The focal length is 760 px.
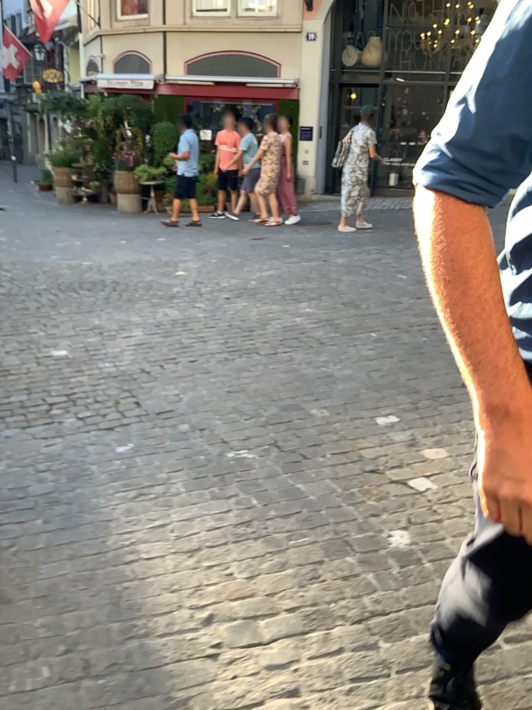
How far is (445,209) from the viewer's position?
0.95 metres

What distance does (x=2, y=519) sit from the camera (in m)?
2.72

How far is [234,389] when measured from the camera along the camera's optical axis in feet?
13.4

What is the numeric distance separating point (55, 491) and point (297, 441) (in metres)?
1.07

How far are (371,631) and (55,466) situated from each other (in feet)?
5.38

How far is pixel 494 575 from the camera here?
1209 millimetres

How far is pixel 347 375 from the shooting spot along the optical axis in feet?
14.1

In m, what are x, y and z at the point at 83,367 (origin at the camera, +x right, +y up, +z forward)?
(-1.11, -0.08, 4.55)

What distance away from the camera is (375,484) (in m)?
2.95

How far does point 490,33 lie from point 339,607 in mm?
1710

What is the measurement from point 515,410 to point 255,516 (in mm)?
1926

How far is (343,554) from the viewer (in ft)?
8.07

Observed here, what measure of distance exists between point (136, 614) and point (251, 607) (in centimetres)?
33

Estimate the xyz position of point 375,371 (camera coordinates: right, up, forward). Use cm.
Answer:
(63, -10, 435)

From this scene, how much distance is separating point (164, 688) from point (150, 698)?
0.05 m

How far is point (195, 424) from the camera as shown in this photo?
11.8ft

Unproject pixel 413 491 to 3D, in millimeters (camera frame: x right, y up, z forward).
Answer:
(563, -520, 2895)

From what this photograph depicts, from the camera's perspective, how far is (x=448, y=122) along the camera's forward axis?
936 millimetres
